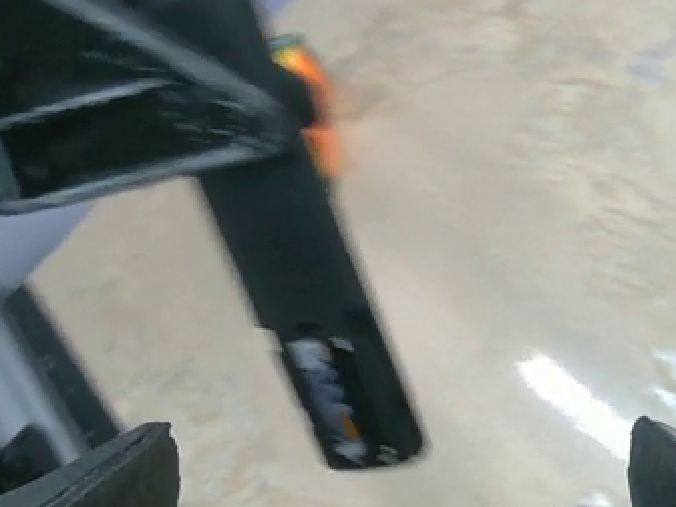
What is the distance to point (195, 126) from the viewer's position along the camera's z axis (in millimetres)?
207

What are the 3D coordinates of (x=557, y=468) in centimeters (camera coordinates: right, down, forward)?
(11.6, 11.3, 39.7)

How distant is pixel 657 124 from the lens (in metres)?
0.477

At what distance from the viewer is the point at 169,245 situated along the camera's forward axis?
2.113ft

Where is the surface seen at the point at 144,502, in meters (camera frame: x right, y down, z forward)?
(-0.032, 0.041, 0.129)

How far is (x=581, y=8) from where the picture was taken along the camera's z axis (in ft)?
1.829

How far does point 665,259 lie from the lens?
428 mm

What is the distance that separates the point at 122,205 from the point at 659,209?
453mm

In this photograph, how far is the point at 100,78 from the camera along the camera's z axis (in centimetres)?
21.3

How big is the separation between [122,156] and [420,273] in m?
0.312

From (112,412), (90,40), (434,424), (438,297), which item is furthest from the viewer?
(112,412)

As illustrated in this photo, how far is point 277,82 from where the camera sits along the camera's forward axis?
0.682 feet

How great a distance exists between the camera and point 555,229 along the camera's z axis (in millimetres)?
475

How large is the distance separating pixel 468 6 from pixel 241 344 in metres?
0.310

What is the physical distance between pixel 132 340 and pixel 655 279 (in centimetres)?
38.5

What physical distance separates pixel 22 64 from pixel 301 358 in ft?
0.356

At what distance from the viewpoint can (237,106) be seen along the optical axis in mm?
200

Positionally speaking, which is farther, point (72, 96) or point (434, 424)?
point (434, 424)

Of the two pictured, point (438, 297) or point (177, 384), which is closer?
point (438, 297)

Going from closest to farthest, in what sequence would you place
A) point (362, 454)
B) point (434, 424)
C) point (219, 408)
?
1. point (362, 454)
2. point (434, 424)
3. point (219, 408)

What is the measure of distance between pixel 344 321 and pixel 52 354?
0.492 m

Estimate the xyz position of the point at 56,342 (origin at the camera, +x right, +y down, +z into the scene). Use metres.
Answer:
(-0.228, 0.074, 0.654)

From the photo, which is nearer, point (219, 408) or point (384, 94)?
point (219, 408)
